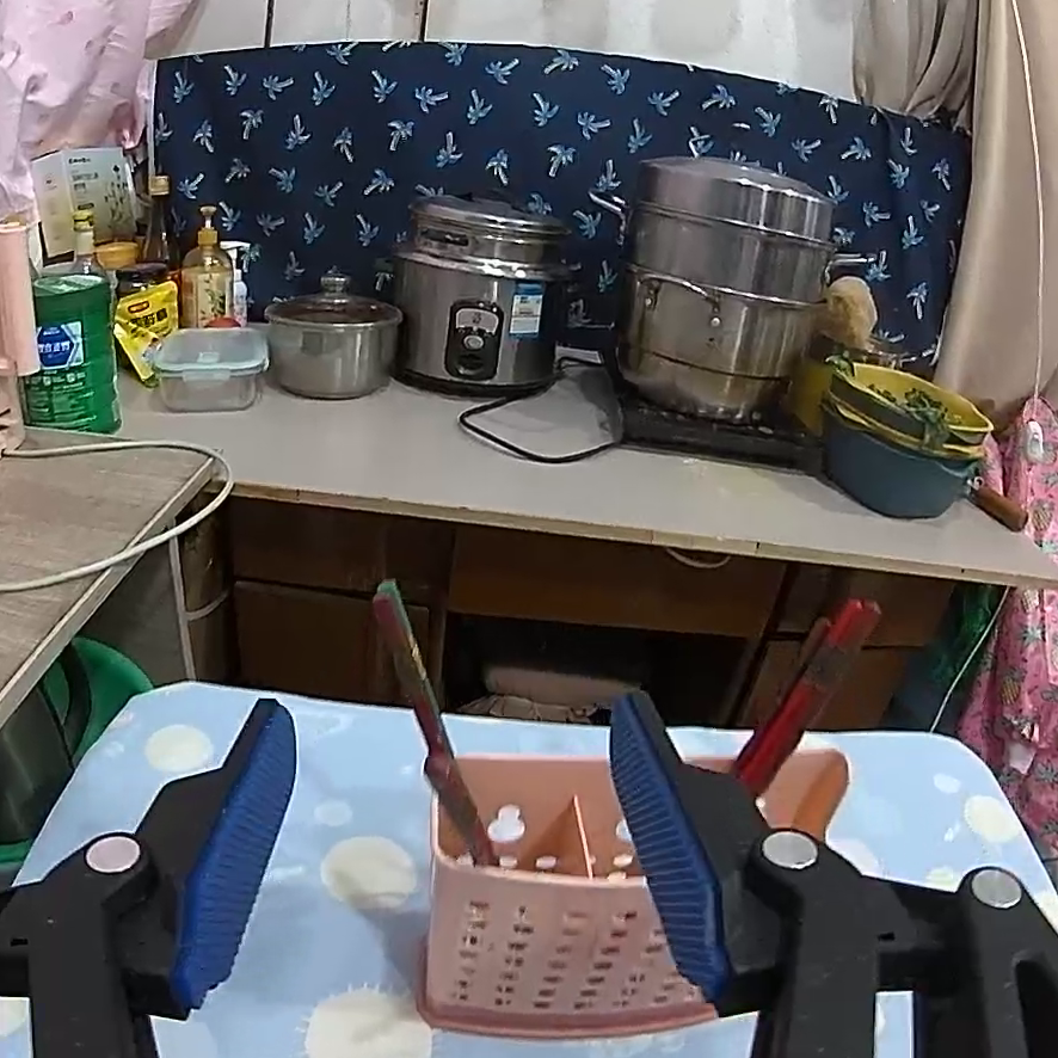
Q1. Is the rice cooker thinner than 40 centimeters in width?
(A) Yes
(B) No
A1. (A) Yes

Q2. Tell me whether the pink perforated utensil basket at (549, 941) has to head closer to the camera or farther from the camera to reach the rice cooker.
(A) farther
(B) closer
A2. (A) farther

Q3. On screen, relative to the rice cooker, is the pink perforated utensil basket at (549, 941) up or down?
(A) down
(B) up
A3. (A) down

